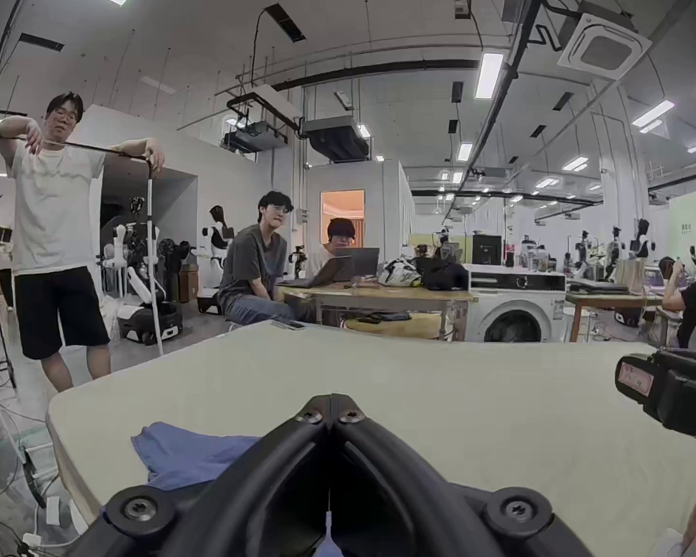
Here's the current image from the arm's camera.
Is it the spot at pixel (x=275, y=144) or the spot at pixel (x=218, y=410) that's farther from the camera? Farther: the spot at pixel (x=275, y=144)
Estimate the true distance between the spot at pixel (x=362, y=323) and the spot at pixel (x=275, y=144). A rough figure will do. Around 534 cm.
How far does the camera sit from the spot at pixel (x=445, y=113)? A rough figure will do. Somewhere near 677 cm.
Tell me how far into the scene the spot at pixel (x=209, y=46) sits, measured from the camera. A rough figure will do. 379 cm, roughly.
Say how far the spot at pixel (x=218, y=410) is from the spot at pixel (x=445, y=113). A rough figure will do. About 867 cm apart.
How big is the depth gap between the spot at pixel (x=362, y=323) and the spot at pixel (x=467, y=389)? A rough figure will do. The spot at pixel (x=362, y=323) sits 121 cm further back.
